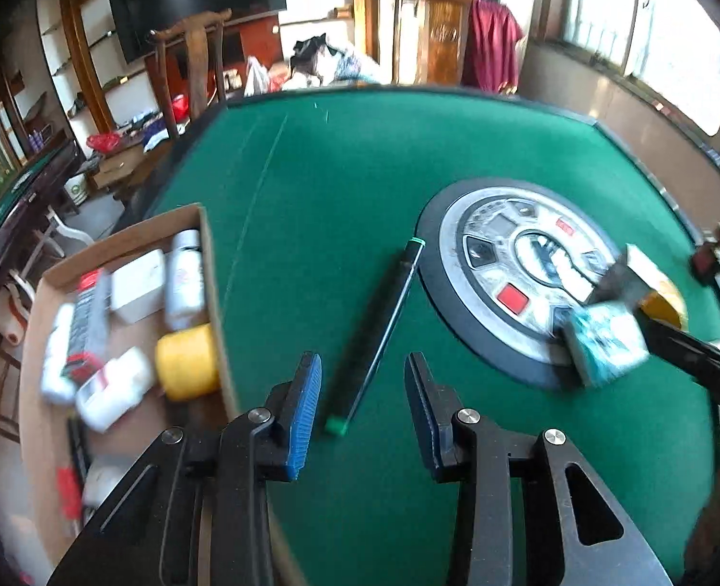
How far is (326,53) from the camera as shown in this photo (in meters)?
1.245

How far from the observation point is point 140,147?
1477mm

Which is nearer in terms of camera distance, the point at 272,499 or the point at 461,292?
the point at 272,499

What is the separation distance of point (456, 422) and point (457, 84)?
126.7cm

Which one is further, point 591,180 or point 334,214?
point 591,180

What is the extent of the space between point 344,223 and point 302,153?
14.0 cm

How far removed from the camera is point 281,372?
18.0 cm

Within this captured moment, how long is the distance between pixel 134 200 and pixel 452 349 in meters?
0.413

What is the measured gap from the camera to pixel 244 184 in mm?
293

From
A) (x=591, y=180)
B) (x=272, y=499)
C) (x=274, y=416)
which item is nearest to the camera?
(x=274, y=416)

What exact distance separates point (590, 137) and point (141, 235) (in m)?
0.738

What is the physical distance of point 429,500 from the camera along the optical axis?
134 mm

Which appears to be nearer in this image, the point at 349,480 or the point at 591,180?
the point at 349,480

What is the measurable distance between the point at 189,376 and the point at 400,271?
0.153 metres

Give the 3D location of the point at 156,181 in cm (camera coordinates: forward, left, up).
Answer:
(31.5, 28.1, 15.3)

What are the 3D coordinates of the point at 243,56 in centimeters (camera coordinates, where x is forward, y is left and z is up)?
(143.8, 80.5, 162.7)

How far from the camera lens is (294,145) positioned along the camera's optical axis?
0.336 m

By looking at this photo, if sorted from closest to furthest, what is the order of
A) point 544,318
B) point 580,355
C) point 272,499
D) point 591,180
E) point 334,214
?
point 272,499
point 580,355
point 544,318
point 334,214
point 591,180

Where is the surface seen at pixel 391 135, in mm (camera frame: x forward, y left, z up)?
(343, -40, 204)

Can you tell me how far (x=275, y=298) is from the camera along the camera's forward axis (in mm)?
210

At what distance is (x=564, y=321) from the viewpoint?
0.596ft

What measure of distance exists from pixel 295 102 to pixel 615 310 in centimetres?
53.4

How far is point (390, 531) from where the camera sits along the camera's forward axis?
12.5 cm
